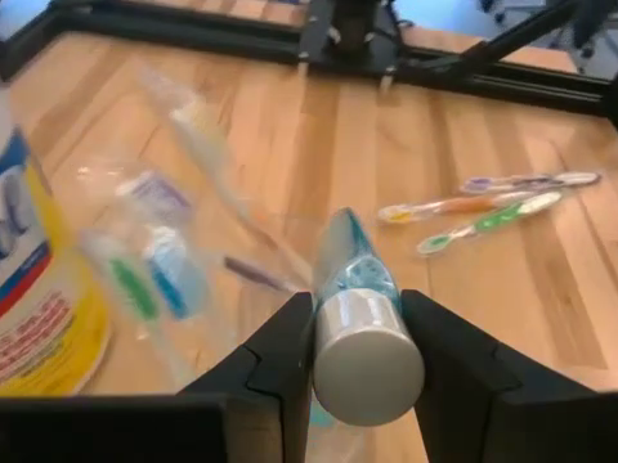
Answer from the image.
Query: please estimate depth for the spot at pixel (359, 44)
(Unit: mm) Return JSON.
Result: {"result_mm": 518}
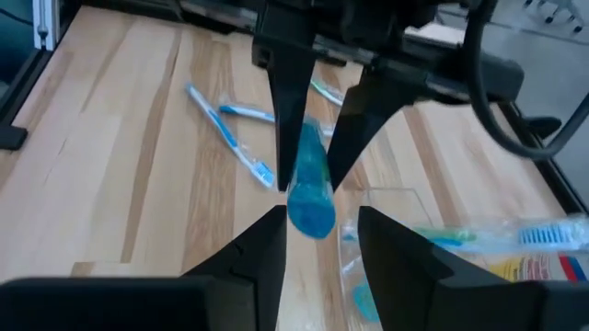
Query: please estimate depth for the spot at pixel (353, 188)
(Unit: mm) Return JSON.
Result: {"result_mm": 372}
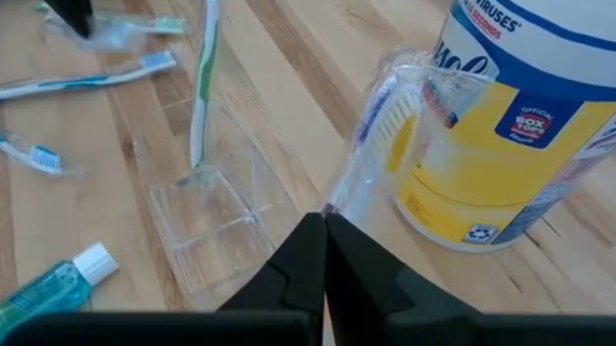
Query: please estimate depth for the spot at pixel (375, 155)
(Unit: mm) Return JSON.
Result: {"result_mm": 150}
